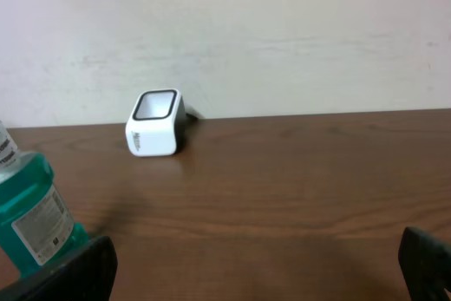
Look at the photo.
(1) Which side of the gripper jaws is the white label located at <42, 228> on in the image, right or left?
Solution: Left.
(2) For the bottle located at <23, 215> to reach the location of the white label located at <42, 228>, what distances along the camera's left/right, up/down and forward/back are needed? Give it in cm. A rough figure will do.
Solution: 0 centimetres to the right, 2 centimetres down, 2 centimetres forward.
